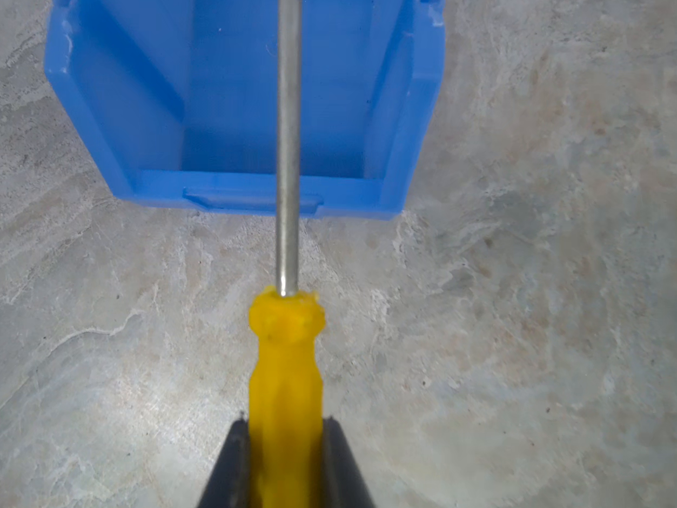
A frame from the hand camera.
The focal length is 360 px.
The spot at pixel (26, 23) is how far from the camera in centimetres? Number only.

24.4

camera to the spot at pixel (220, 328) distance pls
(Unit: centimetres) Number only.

23.8

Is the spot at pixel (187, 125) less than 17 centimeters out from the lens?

No

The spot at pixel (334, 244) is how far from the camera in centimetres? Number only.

24.2

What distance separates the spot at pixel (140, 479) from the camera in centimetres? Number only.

23.0

